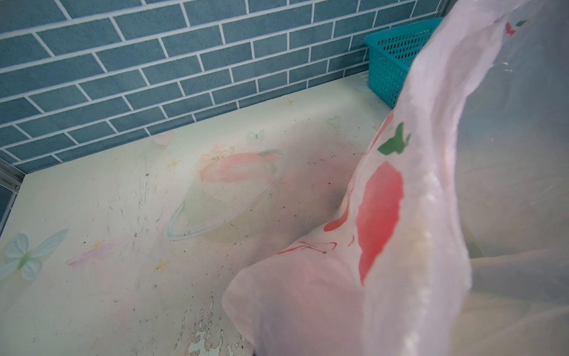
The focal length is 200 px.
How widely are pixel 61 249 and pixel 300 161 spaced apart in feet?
1.502

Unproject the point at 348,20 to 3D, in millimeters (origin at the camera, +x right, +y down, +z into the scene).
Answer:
(183, -420, 518)

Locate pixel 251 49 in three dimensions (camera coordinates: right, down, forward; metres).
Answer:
(-0.062, -0.319, 0.473)

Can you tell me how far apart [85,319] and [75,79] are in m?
0.400

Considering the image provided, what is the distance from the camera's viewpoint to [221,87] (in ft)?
1.667

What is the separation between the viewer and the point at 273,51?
49.7 cm

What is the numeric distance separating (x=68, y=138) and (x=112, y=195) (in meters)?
0.183

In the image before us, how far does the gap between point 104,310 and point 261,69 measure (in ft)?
1.821

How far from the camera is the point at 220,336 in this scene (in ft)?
0.884

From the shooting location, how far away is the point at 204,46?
0.430 m

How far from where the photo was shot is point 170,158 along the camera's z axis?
0.451 metres

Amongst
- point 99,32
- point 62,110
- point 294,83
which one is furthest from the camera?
point 294,83

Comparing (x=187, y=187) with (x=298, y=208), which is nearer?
(x=298, y=208)

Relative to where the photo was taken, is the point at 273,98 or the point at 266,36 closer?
the point at 266,36

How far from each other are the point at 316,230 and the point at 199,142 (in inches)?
13.06

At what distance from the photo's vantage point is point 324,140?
0.452m

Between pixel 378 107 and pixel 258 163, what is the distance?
1.118ft

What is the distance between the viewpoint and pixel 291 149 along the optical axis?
0.442m

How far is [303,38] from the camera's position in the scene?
19.92 inches

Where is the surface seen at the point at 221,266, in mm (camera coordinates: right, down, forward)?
(-90, 110, 319)

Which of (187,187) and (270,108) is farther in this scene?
(270,108)

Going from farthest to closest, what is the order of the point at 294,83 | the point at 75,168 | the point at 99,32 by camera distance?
the point at 294,83
the point at 75,168
the point at 99,32

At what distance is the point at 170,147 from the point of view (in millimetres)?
469
